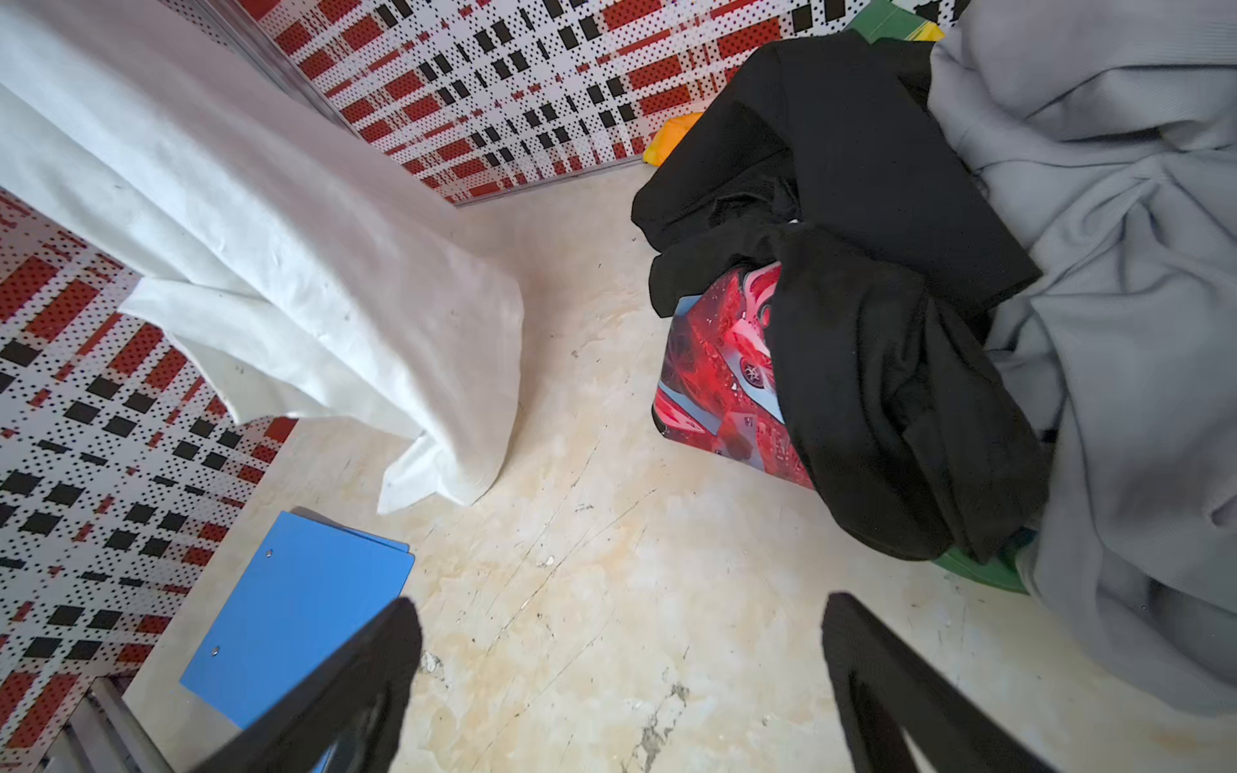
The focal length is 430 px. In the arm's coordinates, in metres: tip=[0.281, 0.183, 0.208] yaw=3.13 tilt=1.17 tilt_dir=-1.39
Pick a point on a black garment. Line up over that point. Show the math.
Black garment: at (814, 143)
Going straight down, the gripper lands at: (771, 691)
Error right in the picture ≈ 0.095 m
Error up in the picture ≈ 0.231 m
Picture right, in the arm's axes = (cos(yaw), sin(yaw)) = (cos(3.13), sin(3.13)) = (-1.000, 0.012)
Picture up, in the arm's axes = (-sin(yaw), cos(yaw)) = (-0.012, -1.000)
Move = error right × picture right + error up × picture up = 0.095 × (-1.000, 0.012) + 0.231 × (-0.012, -1.000) = (-0.098, -0.230) m
Target = tip + move = (0.281, 0.183) + (-0.098, -0.230) = (0.183, -0.047) m
Distance to move = √((-0.098)² + (-0.230)²) = 0.250 m
Lined up before the move (within 0.02 m)? 0.250 ≥ 0.02, so no
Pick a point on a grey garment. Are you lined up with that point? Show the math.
Grey garment: at (1093, 133)
Going straight down, the gripper lands at: (771, 691)
Error right in the picture ≈ 0.190 m
Error up in the picture ≈ 0.168 m
Picture right, in the arm's axes = (cos(yaw), sin(yaw)) = (cos(3.13), sin(3.13)) = (-1.000, 0.012)
Picture up, in the arm's axes = (-sin(yaw), cos(yaw)) = (-0.012, -1.000)
Move = error right × picture right + error up × picture up = 0.190 × (-1.000, 0.012) + 0.168 × (-0.012, -1.000) = (-0.192, -0.166) m
Target = tip + move = (0.281, 0.183) + (-0.192, -0.166) = (0.089, 0.017) m
Distance to move = √((-0.192)² + (-0.166)²) = 0.254 m
Lined up (within 0.02 m)? 0.254 ≥ 0.02, so no
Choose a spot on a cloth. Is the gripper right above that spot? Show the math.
Cloth: at (311, 285)
Going straight down, the gripper lands at: (771, 691)
Error right in the picture ≈ -0.198 m
Error up in the picture ≈ 0.183 m
Picture right, in the arm's axes = (cos(yaw), sin(yaw)) = (cos(3.13), sin(3.13)) = (-1.000, 0.012)
Picture up, in the arm's axes = (-sin(yaw), cos(yaw)) = (-0.012, -1.000)
Move = error right × picture right + error up × picture up = -0.198 × (-1.000, 0.012) + 0.183 × (-0.012, -1.000) = (0.196, -0.185) m
Target = tip + move = (0.281, 0.183) + (0.196, -0.185) = (0.477, -0.002) m
Distance to move = √(0.196² + (-0.185)²) = 0.270 m
Lined up (within 0.02 m)? 0.270 ≥ 0.02, so no
